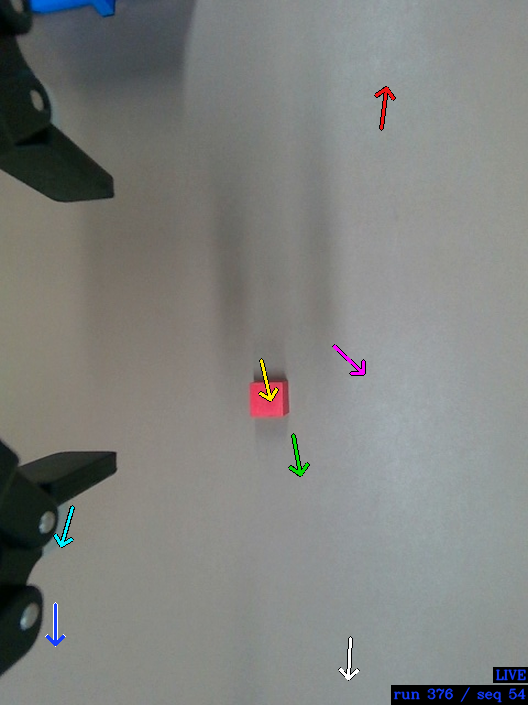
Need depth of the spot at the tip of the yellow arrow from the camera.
44.0 cm

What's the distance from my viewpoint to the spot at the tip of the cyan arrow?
53.1 cm

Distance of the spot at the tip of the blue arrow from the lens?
52.9 cm

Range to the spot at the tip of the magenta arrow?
44.9 cm

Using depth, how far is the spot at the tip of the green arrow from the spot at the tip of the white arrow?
21.7 cm

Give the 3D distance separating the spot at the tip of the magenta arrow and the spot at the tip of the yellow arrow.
10.2 cm

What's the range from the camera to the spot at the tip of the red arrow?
44.9 cm

